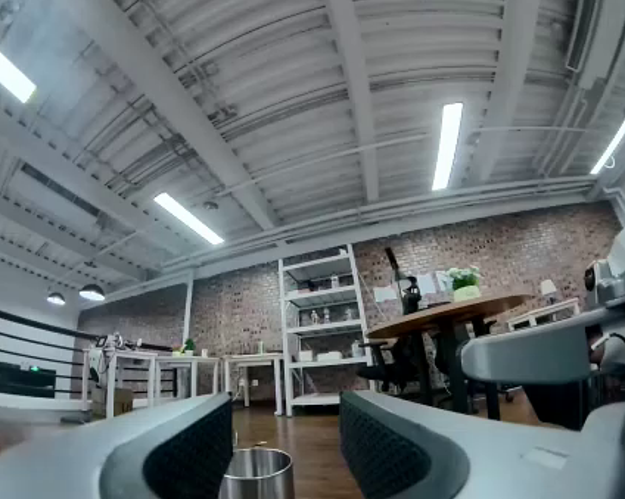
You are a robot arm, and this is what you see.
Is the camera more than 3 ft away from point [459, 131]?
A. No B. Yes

B. Yes

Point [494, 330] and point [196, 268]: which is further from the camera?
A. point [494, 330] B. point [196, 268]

B. point [196, 268]

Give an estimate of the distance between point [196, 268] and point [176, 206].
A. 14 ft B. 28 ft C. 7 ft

C. 7 ft

